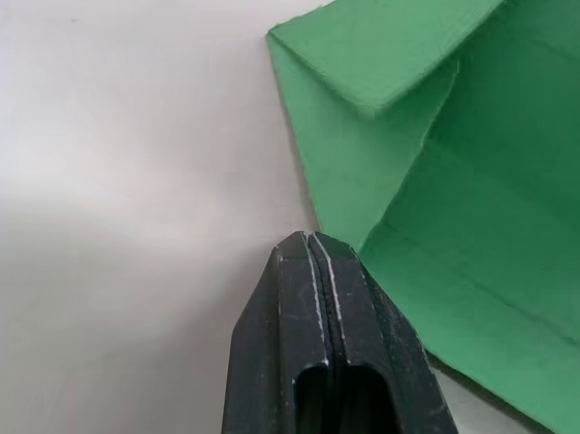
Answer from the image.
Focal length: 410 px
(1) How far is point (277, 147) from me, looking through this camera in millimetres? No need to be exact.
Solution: 114 millimetres.
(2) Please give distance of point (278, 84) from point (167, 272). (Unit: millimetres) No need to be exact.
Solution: 69 millimetres.
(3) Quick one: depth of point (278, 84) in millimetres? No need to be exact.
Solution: 126 millimetres.
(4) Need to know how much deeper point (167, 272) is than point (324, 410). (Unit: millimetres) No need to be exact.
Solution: 32 millimetres.
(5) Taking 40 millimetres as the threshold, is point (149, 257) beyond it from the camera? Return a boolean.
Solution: True
